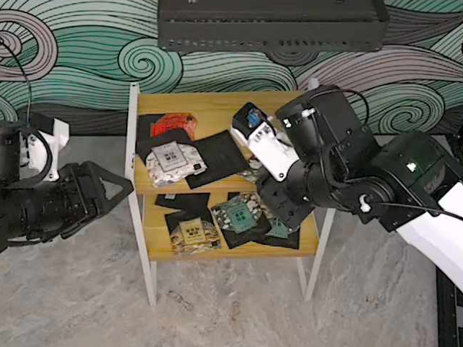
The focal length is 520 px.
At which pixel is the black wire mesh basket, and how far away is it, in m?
(199, 17), 0.971 m
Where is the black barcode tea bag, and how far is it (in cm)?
(189, 209), 90.1 cm
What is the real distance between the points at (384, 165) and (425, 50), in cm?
78.1
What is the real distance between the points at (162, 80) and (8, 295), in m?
0.552
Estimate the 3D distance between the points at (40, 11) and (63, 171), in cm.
57.1
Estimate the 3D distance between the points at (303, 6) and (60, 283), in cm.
69.3
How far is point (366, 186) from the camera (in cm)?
45.5
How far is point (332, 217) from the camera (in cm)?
76.3
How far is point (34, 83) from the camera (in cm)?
115.2
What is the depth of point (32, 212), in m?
0.556
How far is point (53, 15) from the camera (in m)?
1.043
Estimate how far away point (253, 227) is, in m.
0.864
